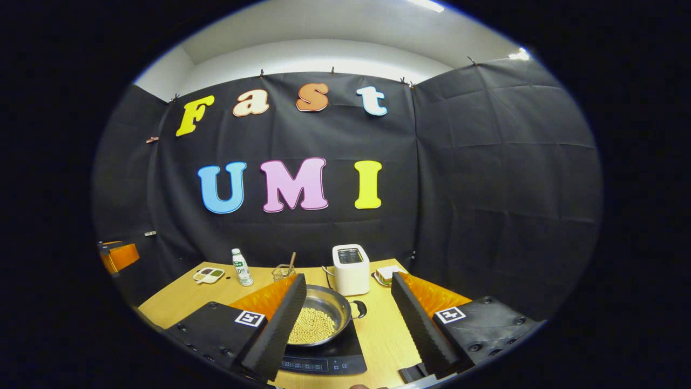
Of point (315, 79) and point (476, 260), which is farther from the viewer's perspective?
point (315, 79)

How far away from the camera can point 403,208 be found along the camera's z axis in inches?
41.71

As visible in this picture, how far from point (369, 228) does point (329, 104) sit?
3.038 feet

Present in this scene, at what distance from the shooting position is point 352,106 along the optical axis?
3.244 ft

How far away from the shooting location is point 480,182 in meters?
0.692

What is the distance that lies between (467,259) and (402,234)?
46.6cm

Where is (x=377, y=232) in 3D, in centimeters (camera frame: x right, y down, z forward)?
(18.9, 22.9, 102.8)

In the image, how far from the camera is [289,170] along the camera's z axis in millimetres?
907

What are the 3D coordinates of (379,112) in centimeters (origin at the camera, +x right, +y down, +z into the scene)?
(22.6, -67.0, 102.9)

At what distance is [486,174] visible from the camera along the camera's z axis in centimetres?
66.0

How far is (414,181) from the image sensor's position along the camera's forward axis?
42.25 inches

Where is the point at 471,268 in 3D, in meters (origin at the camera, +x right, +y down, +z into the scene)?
(0.695, 0.441, 0.697)

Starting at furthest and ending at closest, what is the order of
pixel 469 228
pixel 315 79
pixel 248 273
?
1. pixel 315 79
2. pixel 469 228
3. pixel 248 273

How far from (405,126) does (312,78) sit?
2.548 feet

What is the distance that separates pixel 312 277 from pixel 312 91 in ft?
4.103

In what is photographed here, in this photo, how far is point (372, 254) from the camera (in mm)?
1027

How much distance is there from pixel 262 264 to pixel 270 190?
517 millimetres

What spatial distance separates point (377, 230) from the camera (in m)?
1.028

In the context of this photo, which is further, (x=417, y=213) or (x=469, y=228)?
(x=417, y=213)

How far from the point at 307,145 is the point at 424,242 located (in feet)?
3.270

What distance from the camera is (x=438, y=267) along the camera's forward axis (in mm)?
903

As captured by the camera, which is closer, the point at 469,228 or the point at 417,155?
the point at 469,228

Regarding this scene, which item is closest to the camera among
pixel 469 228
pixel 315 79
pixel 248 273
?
pixel 248 273
